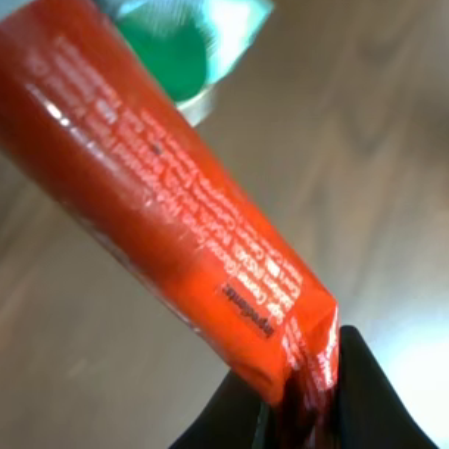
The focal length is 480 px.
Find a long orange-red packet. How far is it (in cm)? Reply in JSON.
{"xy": [140, 177], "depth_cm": 6.1}
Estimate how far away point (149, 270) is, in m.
0.064
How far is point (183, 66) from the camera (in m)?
0.317
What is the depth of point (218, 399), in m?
0.066
